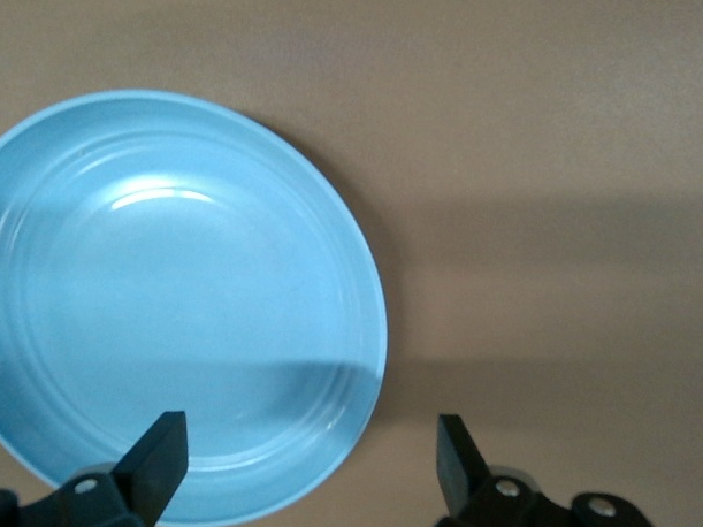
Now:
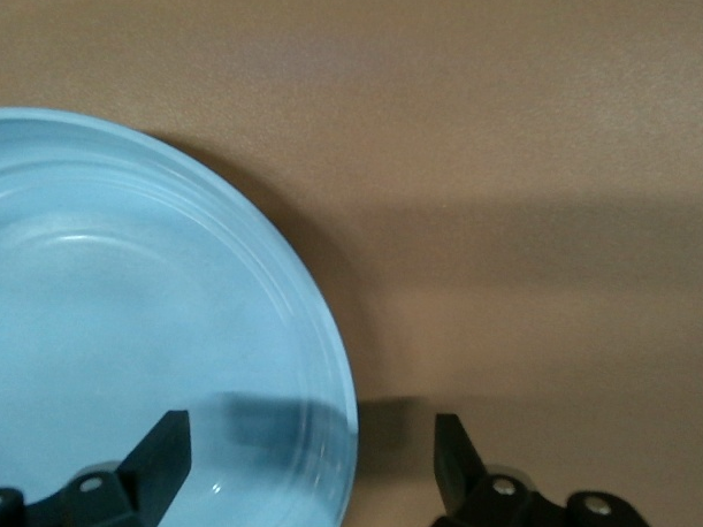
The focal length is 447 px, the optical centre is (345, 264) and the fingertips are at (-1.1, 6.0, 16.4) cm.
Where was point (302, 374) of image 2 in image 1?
[347, 335]
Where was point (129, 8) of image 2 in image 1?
[211, 11]
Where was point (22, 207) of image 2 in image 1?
[126, 167]
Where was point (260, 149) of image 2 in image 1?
[312, 123]
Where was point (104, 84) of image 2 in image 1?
[189, 70]
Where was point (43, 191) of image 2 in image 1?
[141, 155]
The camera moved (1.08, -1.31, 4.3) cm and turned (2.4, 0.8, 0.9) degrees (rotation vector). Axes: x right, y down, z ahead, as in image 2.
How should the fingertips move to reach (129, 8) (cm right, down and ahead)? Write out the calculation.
Match in image 1: (211, 11)
Lens distortion: small
Corrected for the turn = (211, 11) rotated by (-2.4, -0.8, -0.9) degrees = (203, 36)
Parallax in x = 203 - 129 = 74 px
Pixels from centre = 203 - 345 = -142 px
Depth = (focal length * move right - pixels from centre * move ahead) / parallax = (447 * 1.08 - (-142) * 4.3) / 74 = (482.76 - (-610.6)) / 74 = 1093.36 / 74 = 14.8 cm
Right of the camera = (x - centre x) * depth / focal length = (129 - 345) * 14.8 / 447 = -7.2 cm
Down from the camera = (y - centre y) * depth / focal length = (8 - 264) * 14.8 / 447 = -8.5 cm
From the fingertips = (right, down, depth) - fingertips = (-7.2, -8.5, 14.8) - (-1.1, 6.0, 16.4) = (-6.1, -14.5, -1.6) cm
Would closing now pinch that exact spot? no
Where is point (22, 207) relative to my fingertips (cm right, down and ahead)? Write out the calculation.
Match in image 1: (126, 167)
Lens distortion: small
Corrected for the turn = (126, 167) rotated by (-2.4, -0.8, -0.9) degrees = (119, 189)
Parallax in x = 119 - 22 = 97 px
Pixels from centre = 119 - 345 = -226 px
Depth = (focal length * move right - pixels from centre * move ahead) / parallax = (447 * 1.08 - (-226) * 4.3) / 97 = (482.76 - (-971.8)) / 97 = 1454.56 / 97 = 15.0 cm
Right of the camera ≈ -11.0 cm
Down from the camera ≈ -1.9 cm
From the fingertips = (right, down, depth) - fingertips = (-11.0, -1.9, 15.0) - (-1.1, 6.0, 16.4) = (-9.9, -7.9, -1.4) cm
Would closing now pinch that exact spot? no
